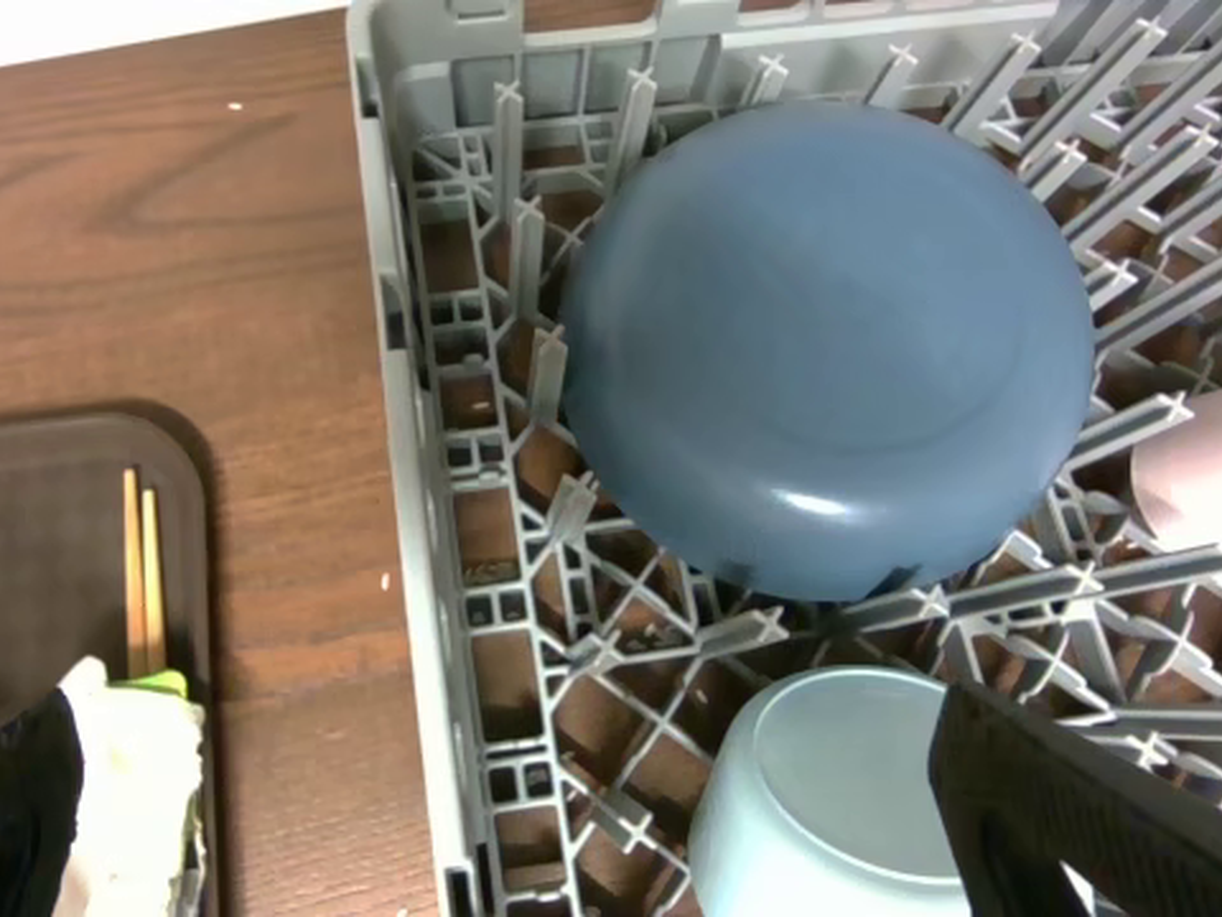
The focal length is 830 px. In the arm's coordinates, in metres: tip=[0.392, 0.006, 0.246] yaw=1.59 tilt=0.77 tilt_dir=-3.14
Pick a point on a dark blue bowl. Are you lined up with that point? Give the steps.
Dark blue bowl: at (828, 309)
Where the gripper would land if it went straight down: (507, 753)
Offset right in the picture ≈ 0.108 m
Offset up in the picture ≈ 0.143 m
Picture right, in the arm's axes = (cos(yaw), sin(yaw)) = (cos(1.59), sin(1.59)) = (-0.019, 1.000)
Picture up, in the arm's axes = (-sin(yaw), cos(yaw)) = (-1.000, -0.019)
Move = offset right · picture right + offset up · picture up = 0.108 · (-0.019, 1.000) + 0.143 · (-1.000, -0.019) = (-0.145, 0.105) m
Goal = tip + move = (0.392, 0.006) + (-0.145, 0.105) = (0.247, 0.111) m
Distance to move = √((-0.145)² + 0.105²) = 0.179 m
Lined up (within 0.02 m)? 0.179 ≥ 0.02, so no
